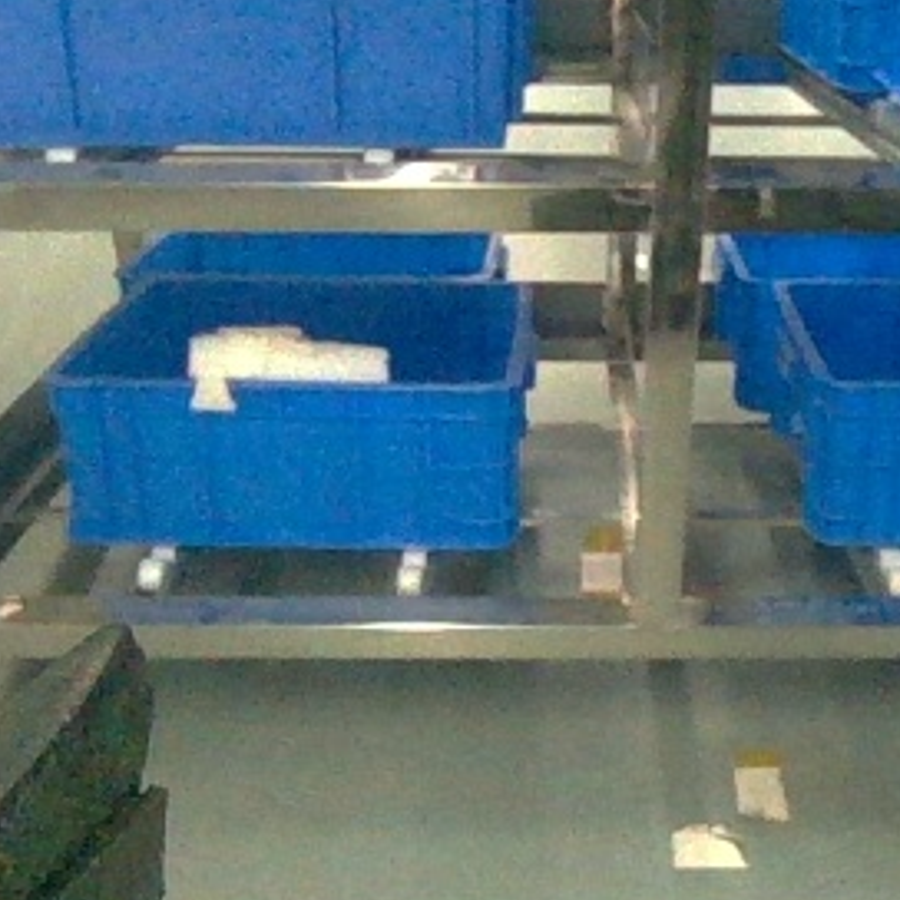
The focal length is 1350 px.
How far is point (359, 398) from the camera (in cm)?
117.4
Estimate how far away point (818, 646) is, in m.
1.170
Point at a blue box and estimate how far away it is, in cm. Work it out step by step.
Position in the image: (405, 464)
Edges: (57, 411), (523, 417)
Size in the image = sqrt((523 - 57)**2 + (417 - 411)**2) = 466 px
True size ~ 41.2 cm
Depth = focal length * true size / size in the image = 1350 * 41.2 / 466 = 119.4 cm
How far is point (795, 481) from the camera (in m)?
1.595
